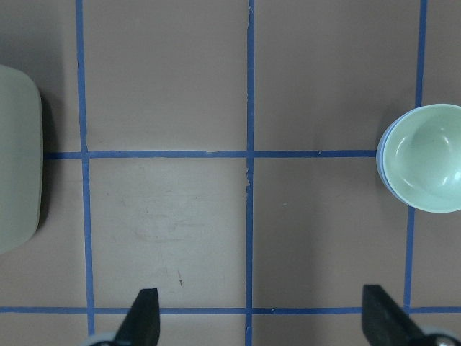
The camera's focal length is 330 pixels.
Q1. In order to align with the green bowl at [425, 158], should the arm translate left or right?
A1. right

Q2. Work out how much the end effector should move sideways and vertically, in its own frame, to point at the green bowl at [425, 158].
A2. right: 26.1 centimeters / up: 4.3 centimeters

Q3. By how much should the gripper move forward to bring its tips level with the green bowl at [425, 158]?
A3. around 32.6 centimeters

